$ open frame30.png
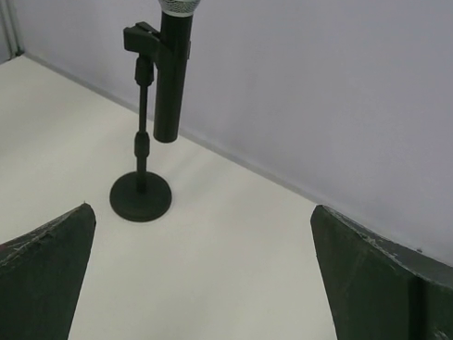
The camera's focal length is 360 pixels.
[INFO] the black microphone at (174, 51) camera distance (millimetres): 417
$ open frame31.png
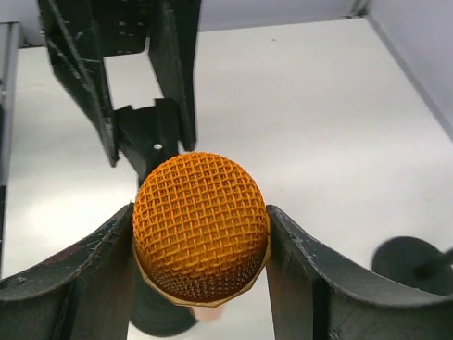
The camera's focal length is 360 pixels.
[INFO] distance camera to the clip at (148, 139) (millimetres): 184
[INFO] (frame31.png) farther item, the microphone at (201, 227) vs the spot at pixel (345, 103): spot at pixel (345, 103)
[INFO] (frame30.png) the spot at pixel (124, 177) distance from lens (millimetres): 657
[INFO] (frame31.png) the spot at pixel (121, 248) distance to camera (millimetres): 108
